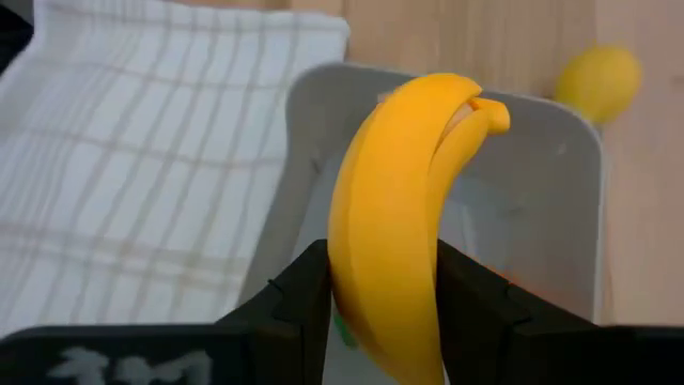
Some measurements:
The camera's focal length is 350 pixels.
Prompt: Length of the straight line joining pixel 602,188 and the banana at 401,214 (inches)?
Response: That's roughly 4.0in.

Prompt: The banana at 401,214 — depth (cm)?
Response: I'd estimate 8.3cm.

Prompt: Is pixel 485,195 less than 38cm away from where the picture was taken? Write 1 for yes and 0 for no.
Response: 1

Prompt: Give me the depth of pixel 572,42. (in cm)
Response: Its depth is about 25.2cm.

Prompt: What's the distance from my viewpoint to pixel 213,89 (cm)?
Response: I'd estimate 24.5cm.

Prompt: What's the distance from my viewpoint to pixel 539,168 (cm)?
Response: It's roughly 17.5cm from the lens.

